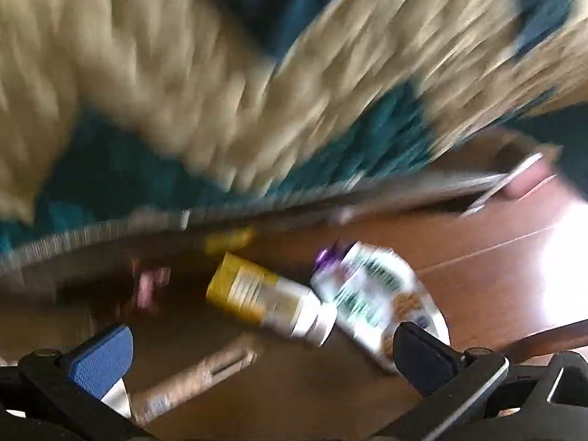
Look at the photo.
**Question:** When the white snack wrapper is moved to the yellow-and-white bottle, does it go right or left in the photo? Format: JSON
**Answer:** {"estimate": "left"}

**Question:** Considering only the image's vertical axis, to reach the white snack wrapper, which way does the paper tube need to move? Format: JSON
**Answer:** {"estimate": "up"}

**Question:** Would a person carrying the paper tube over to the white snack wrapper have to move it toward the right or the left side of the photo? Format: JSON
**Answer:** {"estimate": "right"}

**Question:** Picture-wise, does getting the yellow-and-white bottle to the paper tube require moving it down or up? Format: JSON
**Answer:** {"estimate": "down"}

